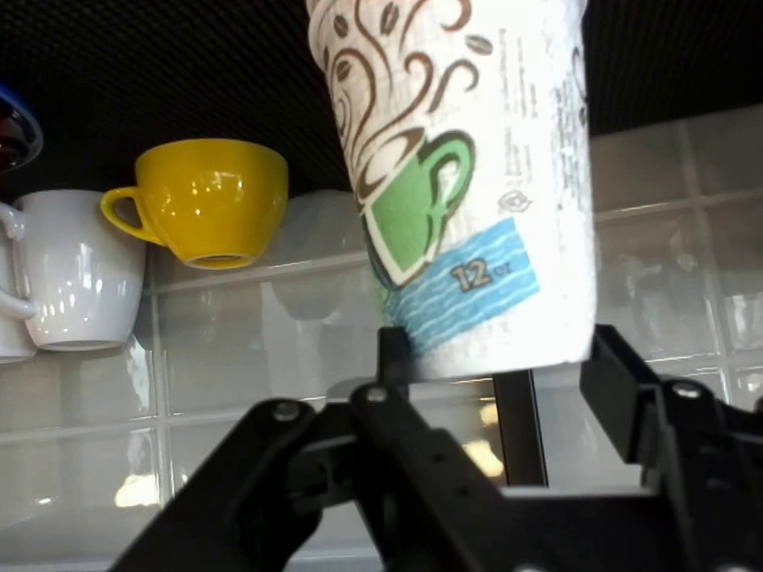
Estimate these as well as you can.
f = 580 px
(1) Reading this image like a line of Arabic text, which would you reach first, the paper cup @ column 456, row 74 or the yellow ceramic cup @ column 209, row 195?
a) the paper cup b) the yellow ceramic cup
Solution: a) the paper cup
(2) Which sits closer to the frame's left border: the paper cup @ column 456, row 74 or the yellow ceramic cup @ column 209, row 195?
a) the yellow ceramic cup b) the paper cup
Solution: a) the yellow ceramic cup
